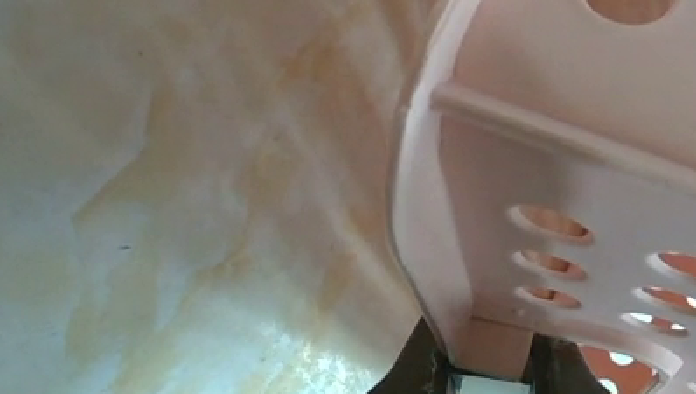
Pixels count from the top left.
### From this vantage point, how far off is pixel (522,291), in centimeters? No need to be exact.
10 centimeters

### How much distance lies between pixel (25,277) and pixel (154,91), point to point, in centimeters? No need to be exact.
4 centimeters

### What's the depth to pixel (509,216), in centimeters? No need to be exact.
8 centimeters

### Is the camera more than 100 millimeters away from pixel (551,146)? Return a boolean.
False

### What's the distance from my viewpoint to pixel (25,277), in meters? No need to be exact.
0.13 meters

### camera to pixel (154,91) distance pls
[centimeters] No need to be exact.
14 centimeters

